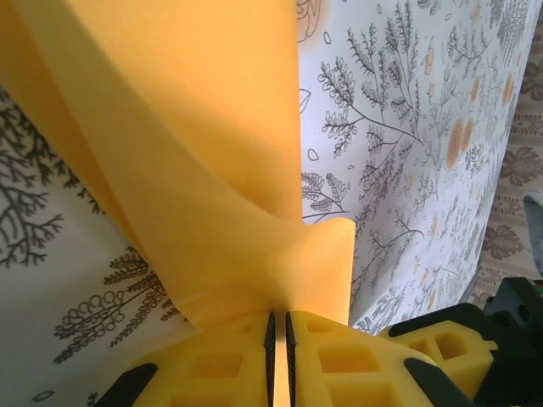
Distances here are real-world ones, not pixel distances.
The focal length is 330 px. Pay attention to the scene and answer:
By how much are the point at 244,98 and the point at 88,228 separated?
45 millimetres

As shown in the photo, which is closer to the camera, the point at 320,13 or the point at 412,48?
the point at 320,13

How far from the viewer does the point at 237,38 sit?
0.246ft

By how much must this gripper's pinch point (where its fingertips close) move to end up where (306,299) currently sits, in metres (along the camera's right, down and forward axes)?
(0.008, -0.005, 0.008)

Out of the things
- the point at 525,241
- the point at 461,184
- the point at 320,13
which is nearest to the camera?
the point at 320,13

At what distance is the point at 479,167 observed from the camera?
14.80 inches

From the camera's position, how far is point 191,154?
0.067 meters

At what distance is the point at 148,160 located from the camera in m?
0.062

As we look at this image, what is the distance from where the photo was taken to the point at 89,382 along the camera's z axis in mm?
68

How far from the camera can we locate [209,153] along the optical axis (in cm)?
7.6

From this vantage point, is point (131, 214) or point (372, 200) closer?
point (131, 214)

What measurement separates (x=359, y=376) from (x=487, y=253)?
68.3 centimetres

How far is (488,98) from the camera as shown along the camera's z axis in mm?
325

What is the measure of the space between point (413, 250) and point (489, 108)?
8.33 inches

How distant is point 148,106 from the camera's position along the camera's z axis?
2.35 inches

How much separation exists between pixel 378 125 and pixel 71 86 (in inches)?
4.87

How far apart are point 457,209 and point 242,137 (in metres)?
0.315

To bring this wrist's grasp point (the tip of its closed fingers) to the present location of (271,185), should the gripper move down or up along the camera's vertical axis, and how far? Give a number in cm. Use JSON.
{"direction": "up", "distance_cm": 4.0}

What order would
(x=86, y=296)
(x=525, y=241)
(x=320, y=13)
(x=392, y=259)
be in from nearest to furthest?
(x=86, y=296) < (x=320, y=13) < (x=392, y=259) < (x=525, y=241)

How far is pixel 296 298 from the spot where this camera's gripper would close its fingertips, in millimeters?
9

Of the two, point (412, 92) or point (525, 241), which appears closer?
point (412, 92)

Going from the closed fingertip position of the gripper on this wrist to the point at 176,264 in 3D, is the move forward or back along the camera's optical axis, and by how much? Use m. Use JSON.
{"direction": "back", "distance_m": 0.021}

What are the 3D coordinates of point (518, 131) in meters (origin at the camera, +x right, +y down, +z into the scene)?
(0.410, -0.121, 0.549)

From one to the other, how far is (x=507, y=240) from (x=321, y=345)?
665 millimetres

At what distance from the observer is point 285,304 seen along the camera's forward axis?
0.094m

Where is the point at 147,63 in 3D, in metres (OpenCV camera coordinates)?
(-0.023, -0.026, 0.060)

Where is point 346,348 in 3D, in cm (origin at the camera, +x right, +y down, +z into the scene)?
(1.5, 3.1, 7.0)
